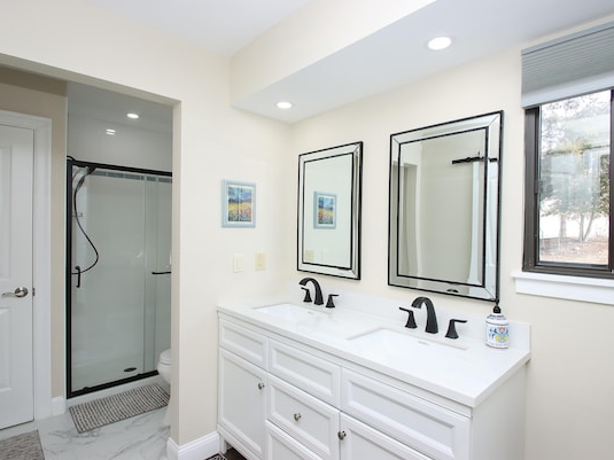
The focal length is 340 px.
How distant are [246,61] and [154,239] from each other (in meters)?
2.11

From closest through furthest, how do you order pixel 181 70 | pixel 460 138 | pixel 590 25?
pixel 590 25 → pixel 460 138 → pixel 181 70

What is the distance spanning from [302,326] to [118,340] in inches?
91.1

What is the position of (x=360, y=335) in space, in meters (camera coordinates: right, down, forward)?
(0.28, 0.54, 1.74)

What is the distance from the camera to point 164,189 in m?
3.51

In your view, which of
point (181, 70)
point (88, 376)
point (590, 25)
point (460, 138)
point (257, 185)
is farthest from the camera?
point (88, 376)

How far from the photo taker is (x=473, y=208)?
1.63 meters

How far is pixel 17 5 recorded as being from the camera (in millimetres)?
1575

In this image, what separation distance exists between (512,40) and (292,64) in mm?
1045

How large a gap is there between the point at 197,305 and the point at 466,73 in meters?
2.02

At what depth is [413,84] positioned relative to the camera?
188 cm

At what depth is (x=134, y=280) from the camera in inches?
133

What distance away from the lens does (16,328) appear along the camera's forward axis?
2484 mm

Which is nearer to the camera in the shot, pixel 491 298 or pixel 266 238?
pixel 491 298

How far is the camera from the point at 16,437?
93.0 inches

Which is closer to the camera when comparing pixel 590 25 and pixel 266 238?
pixel 590 25

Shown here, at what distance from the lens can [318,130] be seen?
2.47 m

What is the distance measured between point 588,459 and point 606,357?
0.42m

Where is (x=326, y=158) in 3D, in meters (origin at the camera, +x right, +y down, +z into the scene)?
(0.14, -0.50, 2.39)

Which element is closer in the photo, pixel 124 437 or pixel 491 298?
pixel 491 298

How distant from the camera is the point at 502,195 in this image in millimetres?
1539

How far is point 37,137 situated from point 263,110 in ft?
5.48

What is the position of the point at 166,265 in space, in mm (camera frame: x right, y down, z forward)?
(-1436, 363, 3544)
